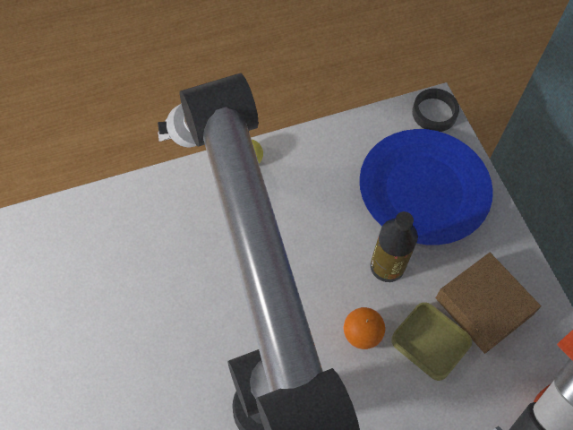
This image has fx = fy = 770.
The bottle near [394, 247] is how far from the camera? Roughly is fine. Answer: I'd say 1.3 m.
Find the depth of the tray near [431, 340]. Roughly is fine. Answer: Approximately 1.4 m.
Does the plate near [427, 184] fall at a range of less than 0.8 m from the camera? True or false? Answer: False.
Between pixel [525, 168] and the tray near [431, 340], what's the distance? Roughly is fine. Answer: It's about 0.7 m.
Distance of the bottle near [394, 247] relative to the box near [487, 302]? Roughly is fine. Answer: They're about 0.2 m apart.
